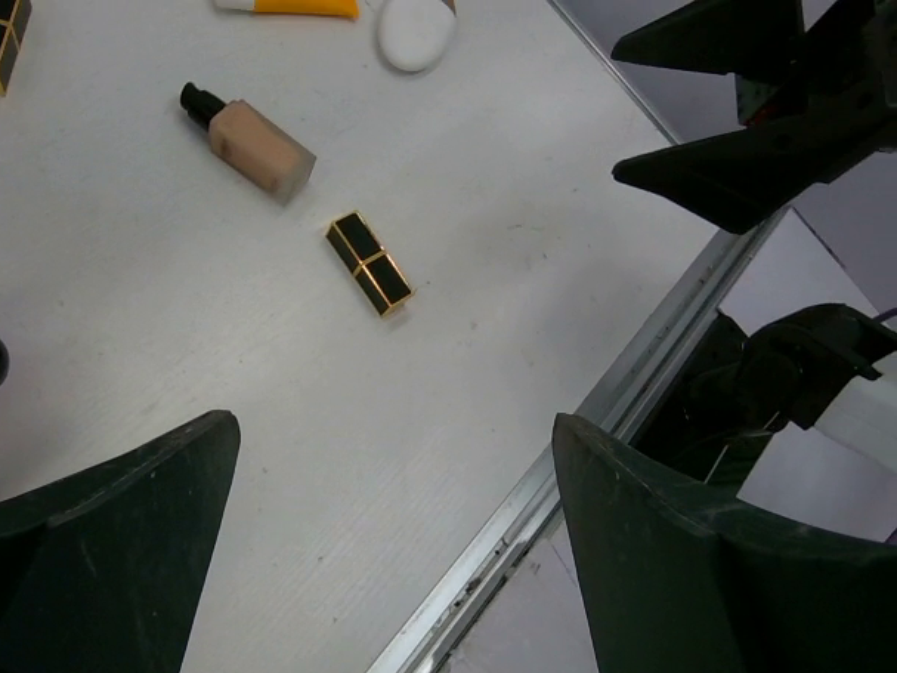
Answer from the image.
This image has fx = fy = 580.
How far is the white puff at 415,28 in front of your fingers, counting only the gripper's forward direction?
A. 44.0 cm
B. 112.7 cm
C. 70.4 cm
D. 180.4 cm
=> A
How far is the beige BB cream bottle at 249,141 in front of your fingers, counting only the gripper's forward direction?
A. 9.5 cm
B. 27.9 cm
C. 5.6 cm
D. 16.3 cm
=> B
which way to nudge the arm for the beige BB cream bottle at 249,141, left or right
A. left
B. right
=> A
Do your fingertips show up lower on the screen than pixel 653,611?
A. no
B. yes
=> A
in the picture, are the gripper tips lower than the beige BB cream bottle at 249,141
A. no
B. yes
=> B
